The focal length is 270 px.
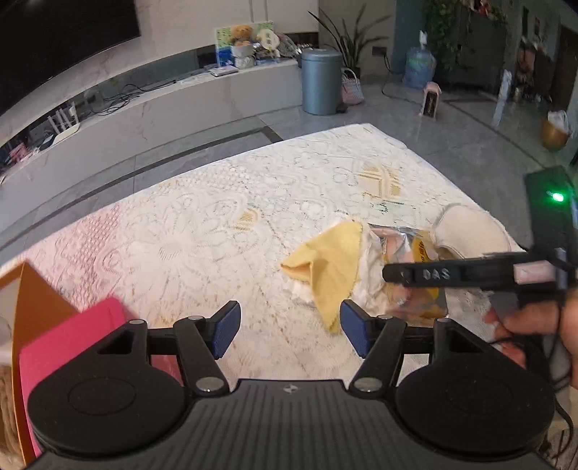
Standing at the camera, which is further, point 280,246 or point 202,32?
point 202,32

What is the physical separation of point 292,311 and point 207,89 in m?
1.465

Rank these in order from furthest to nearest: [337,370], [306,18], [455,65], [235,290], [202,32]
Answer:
[455,65] > [306,18] > [202,32] > [235,290] > [337,370]

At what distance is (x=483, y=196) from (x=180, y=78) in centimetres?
180.5

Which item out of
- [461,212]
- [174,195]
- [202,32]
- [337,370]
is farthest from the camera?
[202,32]

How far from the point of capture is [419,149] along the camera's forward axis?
1205 mm

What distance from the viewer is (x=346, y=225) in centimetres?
30.1

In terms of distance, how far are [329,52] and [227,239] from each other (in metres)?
1.440

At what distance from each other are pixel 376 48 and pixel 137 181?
204.6 centimetres

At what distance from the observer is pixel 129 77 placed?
121.0cm

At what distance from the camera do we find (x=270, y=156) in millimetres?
458

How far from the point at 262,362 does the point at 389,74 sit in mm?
2532

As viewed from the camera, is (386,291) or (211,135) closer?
(386,291)

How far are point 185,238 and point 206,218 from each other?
4.1 cm

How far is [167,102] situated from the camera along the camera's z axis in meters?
1.244

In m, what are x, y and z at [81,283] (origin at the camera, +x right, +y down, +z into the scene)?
(-0.297, 0.059, 0.295)

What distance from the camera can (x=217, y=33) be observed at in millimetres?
1245

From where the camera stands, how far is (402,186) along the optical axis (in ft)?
1.261

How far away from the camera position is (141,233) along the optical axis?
350mm

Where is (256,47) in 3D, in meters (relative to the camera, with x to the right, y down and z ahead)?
(-0.205, -1.203, 1.343)

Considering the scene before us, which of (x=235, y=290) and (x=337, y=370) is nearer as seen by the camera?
(x=337, y=370)

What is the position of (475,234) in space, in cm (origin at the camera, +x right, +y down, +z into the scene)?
(24.5, -0.9, 29.2)

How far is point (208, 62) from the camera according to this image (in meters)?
1.392
